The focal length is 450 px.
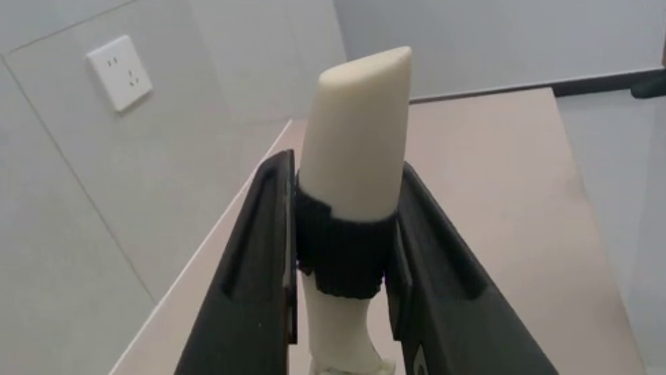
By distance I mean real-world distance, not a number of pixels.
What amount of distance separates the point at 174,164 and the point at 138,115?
10.4 cm

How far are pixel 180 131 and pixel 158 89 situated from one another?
7.9 centimetres

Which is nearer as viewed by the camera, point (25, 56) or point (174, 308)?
point (25, 56)

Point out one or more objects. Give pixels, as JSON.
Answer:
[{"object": "white handle", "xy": [359, 130]}]

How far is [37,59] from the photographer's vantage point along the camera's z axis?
49.4 centimetres

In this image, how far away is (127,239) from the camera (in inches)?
24.27

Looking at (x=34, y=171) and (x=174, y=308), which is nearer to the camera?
(x=34, y=171)

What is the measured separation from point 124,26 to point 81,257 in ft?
1.086

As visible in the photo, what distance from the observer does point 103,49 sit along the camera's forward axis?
0.584 meters

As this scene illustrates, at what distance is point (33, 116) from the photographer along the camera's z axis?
1.593 feet

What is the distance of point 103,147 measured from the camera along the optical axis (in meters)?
0.579

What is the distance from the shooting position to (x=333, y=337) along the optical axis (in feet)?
0.405

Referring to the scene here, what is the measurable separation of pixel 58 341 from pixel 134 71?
38.0cm

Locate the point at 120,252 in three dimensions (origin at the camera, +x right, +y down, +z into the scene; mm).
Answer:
(-296, 91, 602)

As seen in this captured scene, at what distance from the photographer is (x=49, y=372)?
0.498 m

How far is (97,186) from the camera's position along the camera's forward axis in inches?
22.43

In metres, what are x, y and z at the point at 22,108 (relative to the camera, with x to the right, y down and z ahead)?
(-0.347, -0.089, 0.474)
